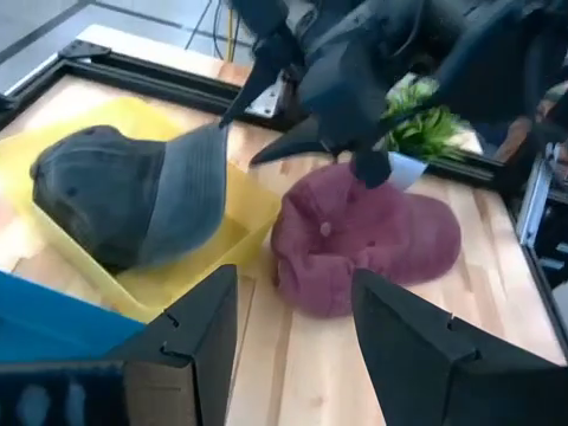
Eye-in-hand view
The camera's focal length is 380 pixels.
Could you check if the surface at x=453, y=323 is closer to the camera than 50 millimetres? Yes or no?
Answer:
No
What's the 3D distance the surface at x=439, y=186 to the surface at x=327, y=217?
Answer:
Roughly 261 millimetres
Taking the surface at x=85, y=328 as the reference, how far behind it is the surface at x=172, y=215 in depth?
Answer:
Roughly 48 millimetres
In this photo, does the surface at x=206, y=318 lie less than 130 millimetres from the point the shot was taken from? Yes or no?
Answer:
Yes
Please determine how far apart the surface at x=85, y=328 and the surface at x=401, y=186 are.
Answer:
Roughly 440 millimetres
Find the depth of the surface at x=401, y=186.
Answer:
Roughly 561 millimetres
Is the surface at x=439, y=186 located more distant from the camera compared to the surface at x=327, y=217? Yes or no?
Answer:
Yes
